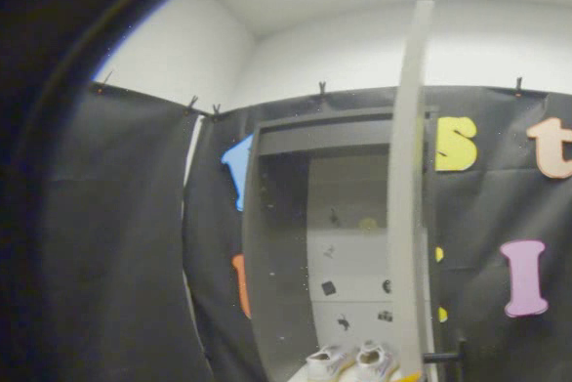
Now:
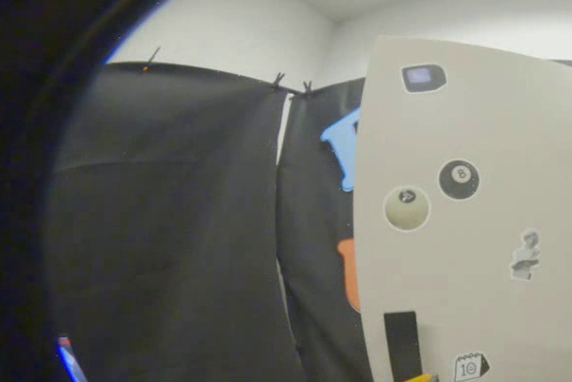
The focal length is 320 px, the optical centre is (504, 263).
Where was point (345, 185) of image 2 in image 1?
[239, 205]
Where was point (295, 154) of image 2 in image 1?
[199, 175]
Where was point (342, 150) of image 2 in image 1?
[237, 173]
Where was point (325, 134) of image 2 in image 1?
[225, 156]
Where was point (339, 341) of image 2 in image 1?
[237, 348]
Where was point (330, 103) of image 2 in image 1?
[233, 126]
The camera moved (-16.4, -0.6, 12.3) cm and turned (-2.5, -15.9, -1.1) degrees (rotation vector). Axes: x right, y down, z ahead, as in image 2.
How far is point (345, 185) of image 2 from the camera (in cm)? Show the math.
Same point in image 1: (239, 205)
Lens distortion: too large to triangulate
Depth ≈ 97.7 cm
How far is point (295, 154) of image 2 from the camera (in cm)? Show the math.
Same point in image 1: (199, 175)
Lens distortion: too large to triangulate
Depth ≈ 93.9 cm
